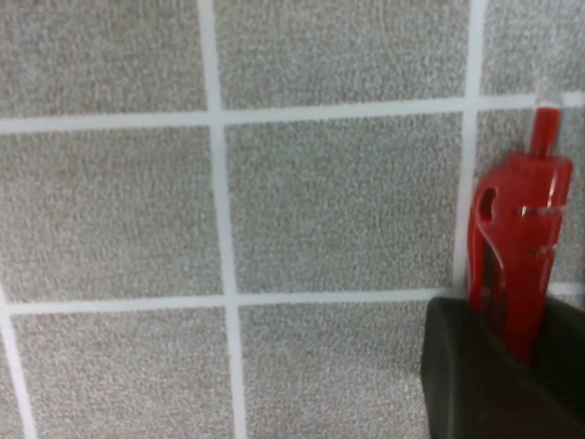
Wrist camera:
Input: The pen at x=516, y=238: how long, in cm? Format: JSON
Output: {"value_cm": 4.2}
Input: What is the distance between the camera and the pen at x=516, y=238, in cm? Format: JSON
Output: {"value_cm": 10.2}
